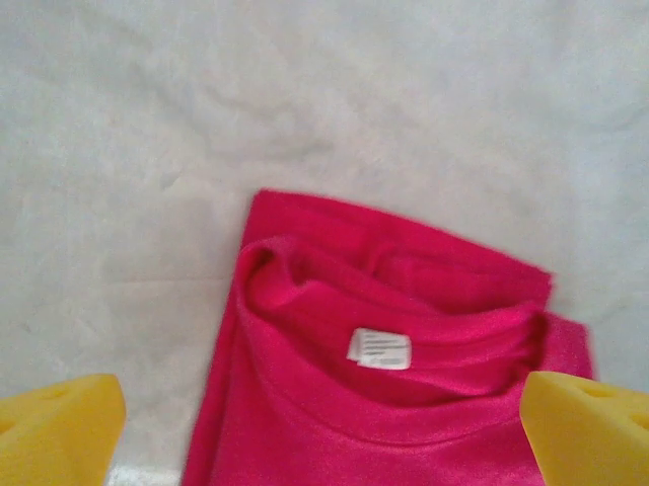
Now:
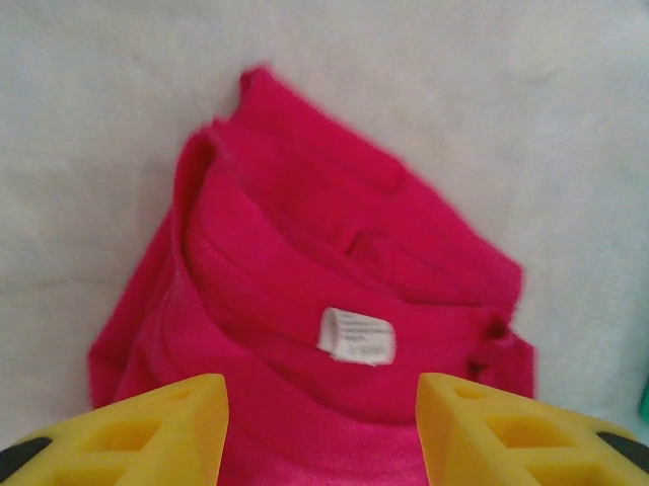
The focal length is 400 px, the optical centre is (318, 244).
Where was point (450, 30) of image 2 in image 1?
[528, 107]
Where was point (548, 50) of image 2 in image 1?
[631, 96]
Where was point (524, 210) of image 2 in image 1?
[621, 250]
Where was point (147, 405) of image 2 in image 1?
on the gripper
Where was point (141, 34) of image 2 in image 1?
[285, 178]
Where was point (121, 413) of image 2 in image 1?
on the gripper
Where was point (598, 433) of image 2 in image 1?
on the gripper
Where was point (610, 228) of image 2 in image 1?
out of view
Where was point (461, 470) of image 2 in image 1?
on the gripper
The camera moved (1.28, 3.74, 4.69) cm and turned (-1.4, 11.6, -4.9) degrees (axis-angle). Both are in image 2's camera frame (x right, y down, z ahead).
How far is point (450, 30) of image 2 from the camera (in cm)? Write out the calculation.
Match in image 1: (528, 107)
Lens distortion: small
Without the rotation = (528, 107) rotated by (1.4, -11.6, 4.9) degrees = (445, 121)
Parallax in y = 121 - 30 = 91 px
Pixels from centre = 121 - 244 = -123 px
Depth = (focal length * move down - pixels from centre * move ahead) / parallax = (400 * 3.74 - (-123) * 4.69) / 91 = (1496 - (-576.87)) / 91 = 2072.87 / 91 = 22.8 cm
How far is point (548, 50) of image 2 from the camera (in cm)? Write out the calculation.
Match in image 1: (631, 96)
Lens distortion: small
Without the rotation = (631, 96) rotated by (1.4, -11.6, 4.9) degrees = (529, 125)
Parallax in y = 125 - 50 = 75 px
Pixels from centre = 125 - 244 = -119 px
Depth = (focal length * move down - pixels from centre * move ahead) / parallax = (400 * 3.74 - (-119) * 4.69) / 75 = (1496 - (-558.11)) / 75 = 2054.11 / 75 = 27.4 cm
